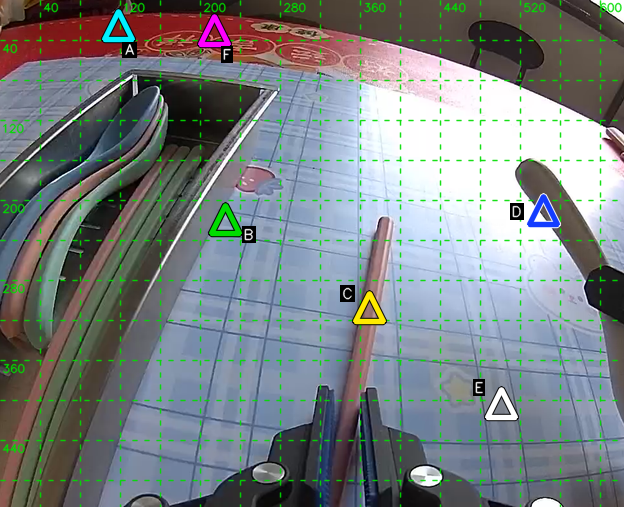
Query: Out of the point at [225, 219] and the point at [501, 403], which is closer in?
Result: the point at [501, 403]
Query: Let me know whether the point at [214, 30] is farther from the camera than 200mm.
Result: yes
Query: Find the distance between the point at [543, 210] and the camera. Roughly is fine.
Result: roughly 152mm
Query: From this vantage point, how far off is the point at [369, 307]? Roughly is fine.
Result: roughly 156mm
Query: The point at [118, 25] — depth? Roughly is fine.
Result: roughly 420mm
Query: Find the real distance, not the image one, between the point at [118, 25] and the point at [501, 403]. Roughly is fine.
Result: roughly 573mm
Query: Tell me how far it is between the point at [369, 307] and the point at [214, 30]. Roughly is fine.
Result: roughly 415mm
